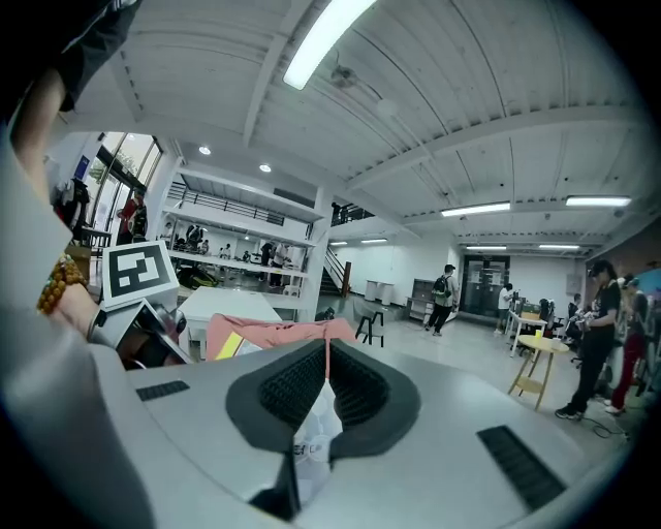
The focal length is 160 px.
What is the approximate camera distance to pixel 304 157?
94.38 inches

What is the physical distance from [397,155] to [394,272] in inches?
148.63

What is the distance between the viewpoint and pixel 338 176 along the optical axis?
2.82 meters

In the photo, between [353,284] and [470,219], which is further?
[353,284]

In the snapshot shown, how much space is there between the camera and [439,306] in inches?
134.22

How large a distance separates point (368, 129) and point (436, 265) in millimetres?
4028

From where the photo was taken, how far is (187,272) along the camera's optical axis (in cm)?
139.7

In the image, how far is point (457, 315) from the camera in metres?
4.78

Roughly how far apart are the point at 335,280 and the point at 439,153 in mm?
4567

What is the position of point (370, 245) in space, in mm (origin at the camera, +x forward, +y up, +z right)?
(5681, 652, 1507)

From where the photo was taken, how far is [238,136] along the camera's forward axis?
1.84 meters

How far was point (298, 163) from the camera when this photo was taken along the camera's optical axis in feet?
7.94

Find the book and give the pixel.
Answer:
(313, 435)

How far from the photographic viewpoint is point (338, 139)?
189.2 centimetres

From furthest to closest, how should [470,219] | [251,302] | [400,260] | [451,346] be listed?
[400,260], [470,219], [451,346], [251,302]

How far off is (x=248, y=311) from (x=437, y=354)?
296.2 centimetres

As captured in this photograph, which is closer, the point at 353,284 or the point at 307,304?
the point at 307,304

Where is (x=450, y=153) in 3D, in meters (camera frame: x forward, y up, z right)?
(1.562, 1.509, 1.667)
